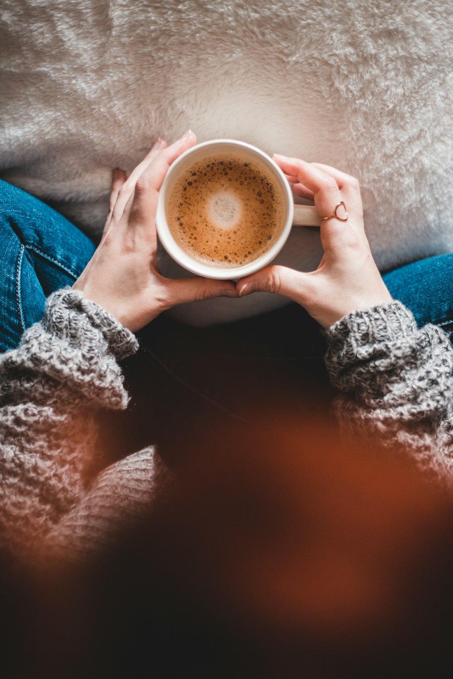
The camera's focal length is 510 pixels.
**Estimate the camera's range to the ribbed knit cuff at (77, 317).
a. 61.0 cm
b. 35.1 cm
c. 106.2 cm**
b.

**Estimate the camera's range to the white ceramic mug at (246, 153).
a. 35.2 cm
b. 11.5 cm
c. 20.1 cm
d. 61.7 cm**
a.

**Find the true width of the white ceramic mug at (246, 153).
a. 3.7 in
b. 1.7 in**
a.

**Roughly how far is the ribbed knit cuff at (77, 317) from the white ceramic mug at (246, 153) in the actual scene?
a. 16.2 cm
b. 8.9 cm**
a.

